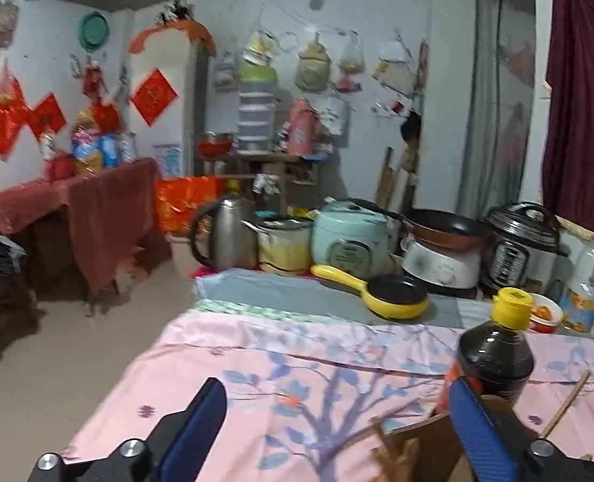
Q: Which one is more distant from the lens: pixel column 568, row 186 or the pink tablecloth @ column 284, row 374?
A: pixel column 568, row 186
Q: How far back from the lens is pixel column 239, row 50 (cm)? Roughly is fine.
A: 220 cm
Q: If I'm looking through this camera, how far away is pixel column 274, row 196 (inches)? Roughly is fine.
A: 80 in
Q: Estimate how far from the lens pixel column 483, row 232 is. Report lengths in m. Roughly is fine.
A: 0.81 m
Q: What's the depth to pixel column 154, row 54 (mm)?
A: 1981 mm
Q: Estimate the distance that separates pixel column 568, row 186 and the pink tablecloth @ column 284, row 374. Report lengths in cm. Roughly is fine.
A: 98 cm
